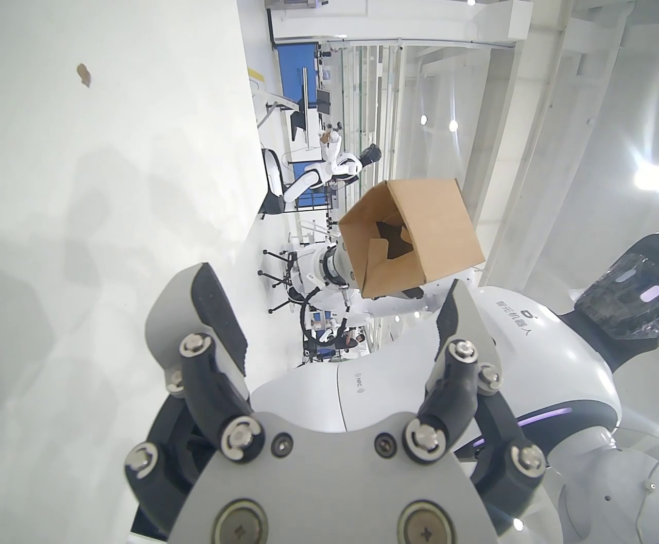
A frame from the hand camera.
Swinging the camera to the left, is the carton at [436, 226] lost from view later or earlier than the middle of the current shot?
earlier

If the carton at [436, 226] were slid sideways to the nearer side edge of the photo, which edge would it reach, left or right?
right

